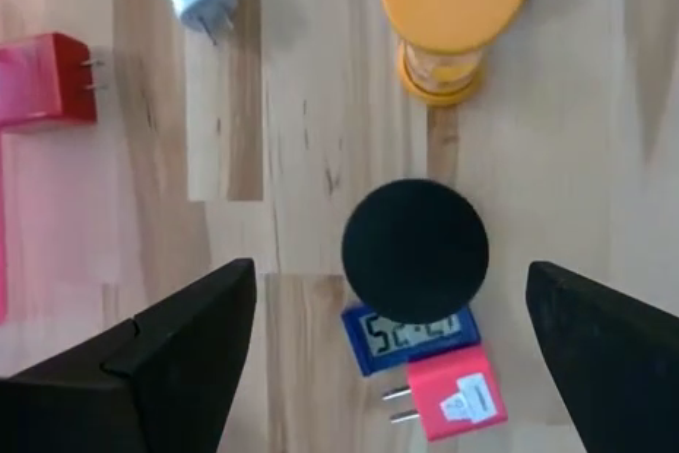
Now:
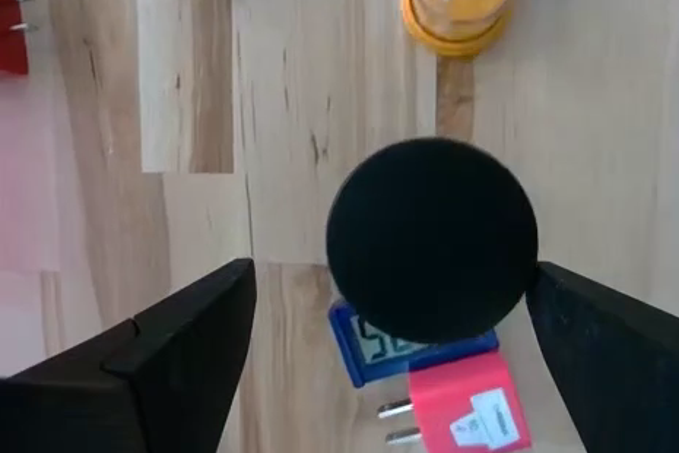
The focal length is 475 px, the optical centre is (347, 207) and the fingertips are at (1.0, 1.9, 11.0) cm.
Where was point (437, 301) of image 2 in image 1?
[417, 294]
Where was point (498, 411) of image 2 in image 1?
[479, 391]
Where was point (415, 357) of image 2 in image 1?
[413, 351]
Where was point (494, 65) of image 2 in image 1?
[473, 112]
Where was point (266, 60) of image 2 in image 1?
[290, 109]
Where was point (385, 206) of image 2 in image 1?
[380, 229]
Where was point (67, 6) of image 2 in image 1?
[130, 68]
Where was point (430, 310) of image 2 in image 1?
[412, 301]
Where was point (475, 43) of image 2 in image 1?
[457, 96]
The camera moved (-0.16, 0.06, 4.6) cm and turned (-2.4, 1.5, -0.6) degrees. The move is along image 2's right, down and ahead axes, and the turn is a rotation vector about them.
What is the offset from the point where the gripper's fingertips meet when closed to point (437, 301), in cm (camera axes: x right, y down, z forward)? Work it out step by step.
Same point in image 1: (417, 294)
Lens distortion: small
Corrected for the turn = (417, 294) rotated by (2.4, -1.5, 0.6) degrees = (403, 274)
Parallax in x = 403 - 437 = -34 px
Pixels from centre = 403 - 347 = 56 px
Depth = (focal length * move right - pixels from centre * move ahead) / parallax = (475 * (-0.16) - 56 * 4.6) / (-34) = (-76 - 257.6) / (-34) = -333.6 / (-34) = 9.8 cm
Right of the camera = (x - centre x) * depth / focal length = (437 - 347) * 9.8 / 475 = 1.9 cm
Down from the camera = (y - centre y) * depth / focal length = (301 - 207) * 9.8 / 475 = 1.9 cm
Offset = (right, down, depth) - fingertips = (1.9, 1.9, 9.8) - (1.0, 1.9, 11.0) = (0.9, 0.0, -1.2) cm
Between the fingers? yes
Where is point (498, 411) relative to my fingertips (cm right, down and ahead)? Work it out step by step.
Same point in image 1: (479, 391)
Lens distortion: small
Corrected for the turn = (479, 391) rotated by (2.4, -1.5, 0.6) degrees = (462, 369)
Parallax in y = 369 - 411 = -42 px
Pixels from centre = 369 - 207 = 162 px
Depth = (focal length * move down - pixels from centre * move ahead) / parallax = (475 * 0.06 - 162 * 4.6) / (-42) = (28.5 - 745.2) / (-42) = -716.7 / (-42) = 17.1 cm
Right of the camera = (x - centre x) * depth / focal length = (498 - 347) * 17.1 / 475 = 5.4 cm
Down from the camera = (y - centre y) * depth / focal length = (411 - 207) * 17.1 / 475 = 7.3 cm
Offset = (right, down, depth) - fingertips = (5.4, 7.3, 17.1) - (1.0, 1.9, 11.0) = (4.4, 5.4, 6.1) cm
Between the fingers? no
